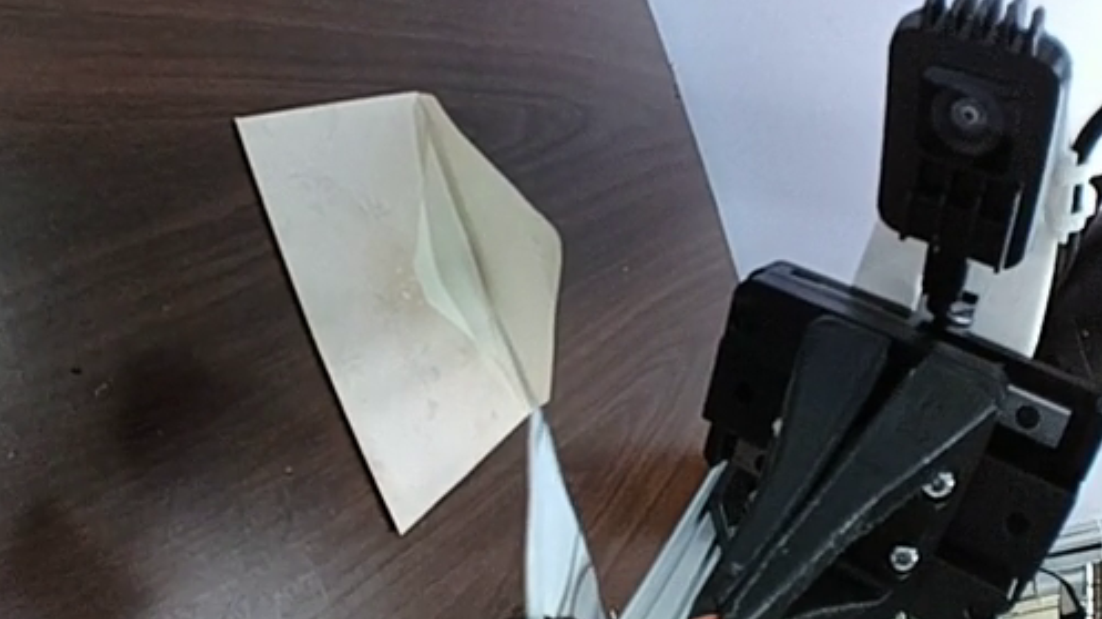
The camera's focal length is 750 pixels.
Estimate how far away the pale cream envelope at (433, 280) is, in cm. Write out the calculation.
Real size: about 15.9 cm
Opposite edges: (364, 100), (496, 444)
Apparent size = sqrt((496 - 364)^2 + (444 - 100)^2) = 368 px
Depth = focal length * real size / apparent size = 750 * 15.9 / 368 = 32.4 cm
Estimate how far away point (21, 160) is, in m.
0.17
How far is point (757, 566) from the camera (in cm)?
11.3
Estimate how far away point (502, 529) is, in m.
0.32
